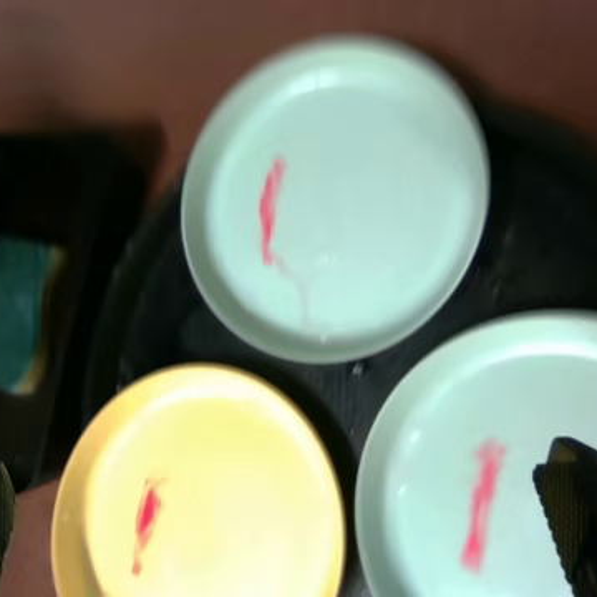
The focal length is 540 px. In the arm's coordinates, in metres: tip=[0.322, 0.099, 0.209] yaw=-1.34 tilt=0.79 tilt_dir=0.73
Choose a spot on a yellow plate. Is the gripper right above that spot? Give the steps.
Yellow plate: pixel (203, 488)
Spot straight below the gripper: (441, 452)
Gap right in the image ≈ -0.143 m
Gap up in the image ≈ -0.024 m
Image right, in the arm's axes = (cos(yaw), sin(yaw)) = (cos(-1.34), sin(-1.34)) = (0.229, -0.973)
Image up, in the arm's axes = (-sin(yaw), cos(yaw)) = (0.973, 0.229)
Move = gap right * image right + gap up * image up = -0.143 * (0.229, -0.973) + (-0.024) * (0.973, 0.229) = (-0.056, 0.134) m
New position = tip + move = (0.322, 0.099) + (-0.056, 0.134) = (0.266, 0.233) m
Distance to move = sqrt((-0.056)^2 + 0.134^2) = 0.145 m
Lined up (within 0.02 m)? 0.145 >= 0.02, so no
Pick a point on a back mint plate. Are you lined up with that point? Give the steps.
Back mint plate: pixel (334, 199)
Spot straight below the gripper: (441, 452)
Gap right in the image ≈ -0.052 m
Gap up in the image ≈ 0.148 m
Image right, in the arm's axes = (cos(yaw), sin(yaw)) = (cos(-1.34), sin(-1.34)) = (0.229, -0.973)
Image up, in the arm's axes = (-sin(yaw), cos(yaw)) = (0.973, 0.229)
Move = gap right * image right + gap up * image up = -0.052 * (0.229, -0.973) + 0.148 * (0.973, 0.229) = (0.132, 0.084) m
New position = tip + move = (0.322, 0.099) + (0.132, 0.084) = (0.454, 0.183) m
Distance to move = sqrt(0.132^2 + 0.084^2) = 0.156 m
Lined up (within 0.02 m)? 0.156 >= 0.02, so no
